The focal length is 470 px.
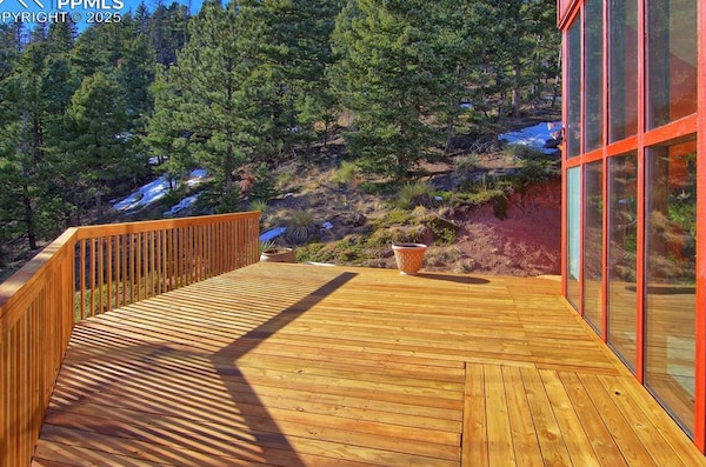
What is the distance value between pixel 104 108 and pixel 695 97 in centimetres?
1896

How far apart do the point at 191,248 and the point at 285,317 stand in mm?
1994

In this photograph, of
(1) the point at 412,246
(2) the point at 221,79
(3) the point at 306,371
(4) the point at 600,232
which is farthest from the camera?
(2) the point at 221,79

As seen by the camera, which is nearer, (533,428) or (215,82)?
(533,428)

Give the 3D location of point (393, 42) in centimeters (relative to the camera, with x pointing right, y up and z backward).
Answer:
(108, 505, -1234)

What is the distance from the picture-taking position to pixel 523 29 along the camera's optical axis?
15365mm

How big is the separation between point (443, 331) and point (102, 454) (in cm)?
249

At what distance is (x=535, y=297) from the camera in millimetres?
4870

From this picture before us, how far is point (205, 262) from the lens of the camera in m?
5.91

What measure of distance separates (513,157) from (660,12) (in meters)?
11.4

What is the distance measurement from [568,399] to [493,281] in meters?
3.26

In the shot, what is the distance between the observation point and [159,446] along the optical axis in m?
2.05

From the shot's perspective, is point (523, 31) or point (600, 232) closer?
point (600, 232)

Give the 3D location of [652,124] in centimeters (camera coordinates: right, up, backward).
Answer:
(156, 57, -242)

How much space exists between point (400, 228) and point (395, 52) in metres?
4.90

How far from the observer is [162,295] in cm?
494

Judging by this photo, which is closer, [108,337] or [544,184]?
[108,337]

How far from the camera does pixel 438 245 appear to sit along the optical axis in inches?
412

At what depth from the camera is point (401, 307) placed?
446 cm

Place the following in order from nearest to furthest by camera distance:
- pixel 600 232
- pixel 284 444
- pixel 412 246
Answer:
pixel 284 444 → pixel 600 232 → pixel 412 246

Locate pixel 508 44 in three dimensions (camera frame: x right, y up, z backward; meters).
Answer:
(5.05, 6.13, -15.08)

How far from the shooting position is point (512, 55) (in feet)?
50.3

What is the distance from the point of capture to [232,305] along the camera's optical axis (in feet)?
14.9
